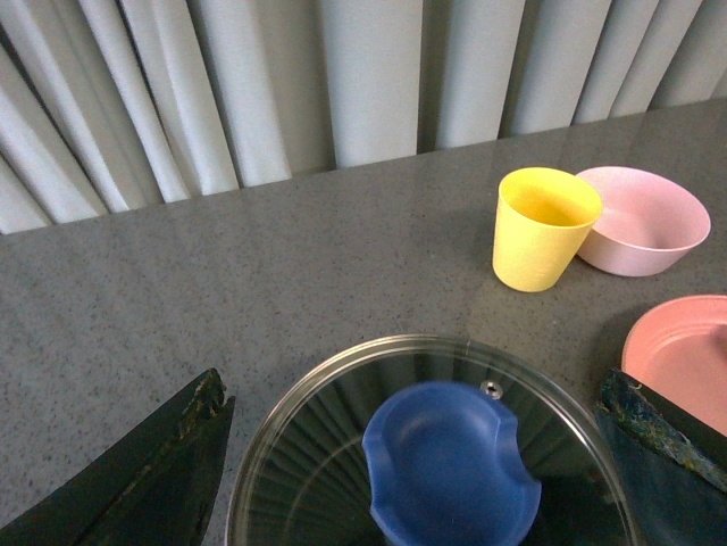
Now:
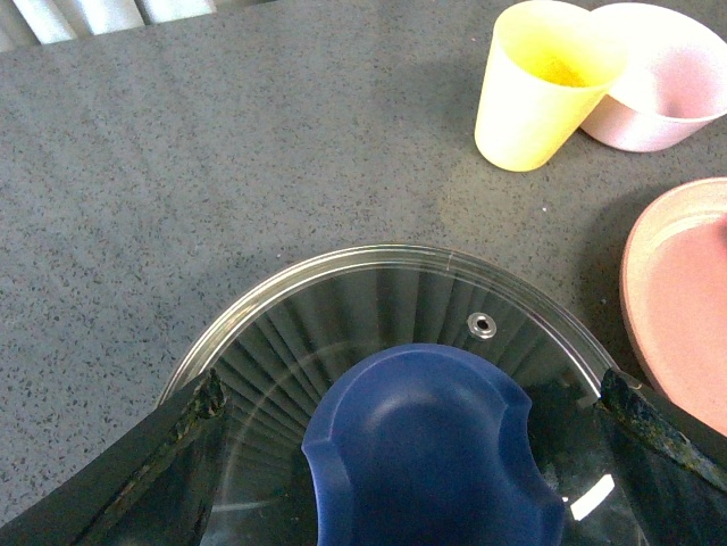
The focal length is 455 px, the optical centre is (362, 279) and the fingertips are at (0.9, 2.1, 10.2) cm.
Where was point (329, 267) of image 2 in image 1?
[373, 352]
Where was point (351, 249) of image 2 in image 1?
[390, 338]
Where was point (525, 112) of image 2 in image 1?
[527, 244]
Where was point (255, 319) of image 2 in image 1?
[311, 396]
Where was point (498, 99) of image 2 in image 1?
[506, 236]
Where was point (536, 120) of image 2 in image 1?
[537, 250]
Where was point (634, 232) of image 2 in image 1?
[630, 336]
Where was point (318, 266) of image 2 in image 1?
[364, 351]
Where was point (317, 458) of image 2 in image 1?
[371, 449]
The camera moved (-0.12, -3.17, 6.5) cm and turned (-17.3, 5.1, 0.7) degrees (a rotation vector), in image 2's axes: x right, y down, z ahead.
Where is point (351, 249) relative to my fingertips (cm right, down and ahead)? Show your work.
Same point in image 1: (390, 338)
Lens distortion: small
With the camera's turn undone = (390, 338) rotated by (17.3, -5.1, -0.7) degrees = (349, 199)
Disparity in y = 199 - 249 = -50 px
Pixels from centre = 199 - 279 = -80 px
Depth = (focal length × move down - pixels from centre × move ahead) / disparity = (455 × (-3.17) - (-80) × 6.5) / (-50) = (-1442.35 - (-520)) / (-50) = -922.35 / (-50) = 18.4 cm
Right of the camera = (x - centre x) × depth / focal length = (351 - 362) × 18.4 / 455 = -0.4 cm
Down from the camera = (y - centre y) × depth / focal length = (249 - 279) × 18.4 / 455 = -1.2 cm
Offset = (right, down, depth) - fingertips = (-0.4, -1.2, 18.4) - (0.9, 2.1, 10.2) = (-1.3, -3.3, 8.2) cm
Would closing now pinch that exact spot? no
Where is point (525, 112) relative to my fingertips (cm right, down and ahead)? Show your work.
Same point in image 1: (527, 244)
Lens distortion: small
With the camera's turn undone = (527, 244) rotated by (17.3, -5.1, -0.7) degrees = (491, 99)
Disparity in x = 491 - 525 = -34 px
Pixels from centre = 491 - 362 = 129 px
Depth = (focal length × move right - pixels from centre × move ahead) / disparity = (455 × (-0.12) - 129 × 6.5) / (-34) = (-54.6 - 838.5) / (-34) = -893.1 / (-34) = 26.3 cm
Right of the camera ≈ 9.5 cm
Down from the camera ≈ -9.8 cm
Offset = (right, down, depth) - fingertips = (9.5, -9.8, 26.3) - (0.9, 2.1, 10.2) = (8.6, -11.9, 16.1) cm
Would closing now pinch that exact spot? no
